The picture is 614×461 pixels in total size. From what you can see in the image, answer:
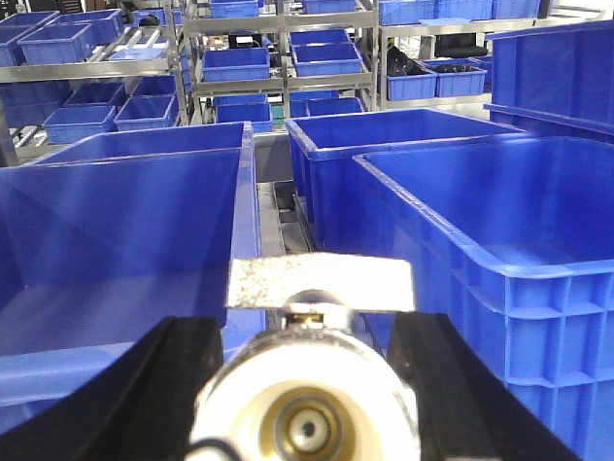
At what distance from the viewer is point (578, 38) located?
819 mm

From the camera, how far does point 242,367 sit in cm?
9.9

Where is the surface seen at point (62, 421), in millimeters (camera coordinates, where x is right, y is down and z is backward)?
(-36, 28, -71)

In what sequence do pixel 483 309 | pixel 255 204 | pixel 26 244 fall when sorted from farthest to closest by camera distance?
pixel 26 244 > pixel 255 204 > pixel 483 309

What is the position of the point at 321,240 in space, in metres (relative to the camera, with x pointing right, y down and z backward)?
(0.021, 0.015, -0.717)

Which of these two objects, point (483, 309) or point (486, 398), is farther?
point (483, 309)

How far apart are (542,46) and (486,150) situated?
1.355 feet

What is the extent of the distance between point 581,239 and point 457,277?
0.426 m

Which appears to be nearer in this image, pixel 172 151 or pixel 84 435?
pixel 84 435

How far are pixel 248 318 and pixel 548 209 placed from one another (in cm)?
61.2

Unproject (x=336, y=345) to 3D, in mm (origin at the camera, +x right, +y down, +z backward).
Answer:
(6, 24, -102)

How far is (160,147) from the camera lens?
102.1 centimetres

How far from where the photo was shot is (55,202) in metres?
0.606

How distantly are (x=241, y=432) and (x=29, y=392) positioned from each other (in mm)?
153

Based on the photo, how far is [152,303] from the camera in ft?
1.923

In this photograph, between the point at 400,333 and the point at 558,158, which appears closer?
the point at 400,333

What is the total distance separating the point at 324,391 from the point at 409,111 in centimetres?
107.6

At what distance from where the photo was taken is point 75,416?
0.073 meters

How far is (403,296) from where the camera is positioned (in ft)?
0.363

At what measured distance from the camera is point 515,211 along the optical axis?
0.698 meters

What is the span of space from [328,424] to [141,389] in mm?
37

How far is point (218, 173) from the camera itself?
62.1cm

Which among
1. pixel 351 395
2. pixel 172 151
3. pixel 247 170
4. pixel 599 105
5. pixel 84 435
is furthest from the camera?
pixel 172 151
